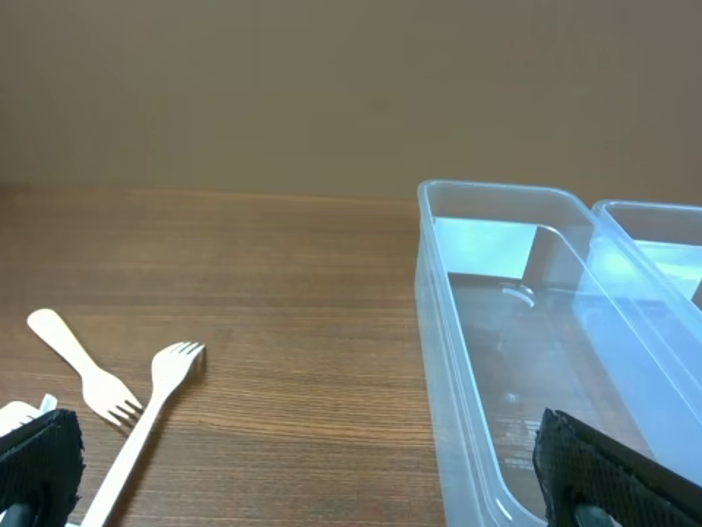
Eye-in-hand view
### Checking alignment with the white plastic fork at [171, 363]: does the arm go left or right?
Left

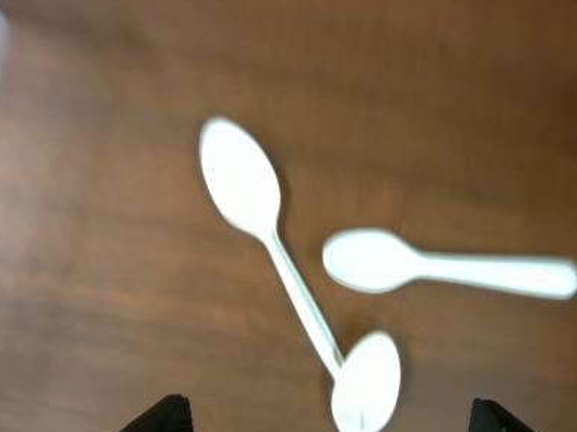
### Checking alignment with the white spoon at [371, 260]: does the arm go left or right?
Right

